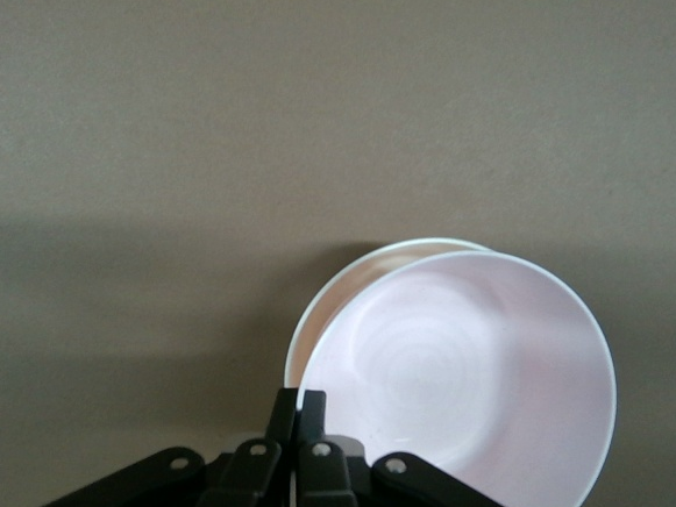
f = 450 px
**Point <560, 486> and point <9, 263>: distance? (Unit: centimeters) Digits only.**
24.5

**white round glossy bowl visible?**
Yes.

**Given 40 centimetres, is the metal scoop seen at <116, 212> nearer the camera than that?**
Not in frame.

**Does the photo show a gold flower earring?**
No.

